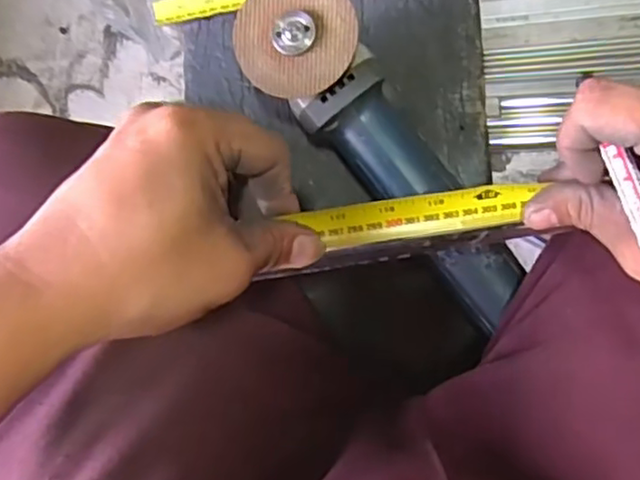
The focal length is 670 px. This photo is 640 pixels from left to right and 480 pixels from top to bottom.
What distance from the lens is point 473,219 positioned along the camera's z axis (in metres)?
0.340

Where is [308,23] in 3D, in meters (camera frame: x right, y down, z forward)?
(-0.008, -0.145, 0.445)

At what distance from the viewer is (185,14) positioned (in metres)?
0.564

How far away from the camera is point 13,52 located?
3.431 feet

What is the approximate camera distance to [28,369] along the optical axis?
0.844ft

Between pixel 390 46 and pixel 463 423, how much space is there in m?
0.302

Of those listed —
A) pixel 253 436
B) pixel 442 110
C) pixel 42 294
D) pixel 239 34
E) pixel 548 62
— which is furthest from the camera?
pixel 548 62

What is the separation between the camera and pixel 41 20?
1033mm

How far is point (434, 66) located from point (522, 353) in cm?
24.7

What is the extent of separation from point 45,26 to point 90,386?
2.744 ft

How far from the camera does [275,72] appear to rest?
17.97 inches

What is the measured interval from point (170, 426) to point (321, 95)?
238 mm

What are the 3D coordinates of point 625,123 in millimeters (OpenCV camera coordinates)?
(122, -46, 258)

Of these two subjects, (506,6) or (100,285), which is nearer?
(100,285)

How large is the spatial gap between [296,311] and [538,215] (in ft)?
0.669

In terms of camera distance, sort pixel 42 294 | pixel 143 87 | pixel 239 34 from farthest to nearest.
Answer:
pixel 143 87
pixel 239 34
pixel 42 294

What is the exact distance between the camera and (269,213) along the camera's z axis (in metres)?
0.335

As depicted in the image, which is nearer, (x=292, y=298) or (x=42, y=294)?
(x=42, y=294)

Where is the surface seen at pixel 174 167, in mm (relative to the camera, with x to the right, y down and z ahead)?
(-59, -30, 273)

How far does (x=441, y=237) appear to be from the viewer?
345 millimetres

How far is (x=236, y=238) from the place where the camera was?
0.966ft

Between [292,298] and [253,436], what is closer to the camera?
[253,436]
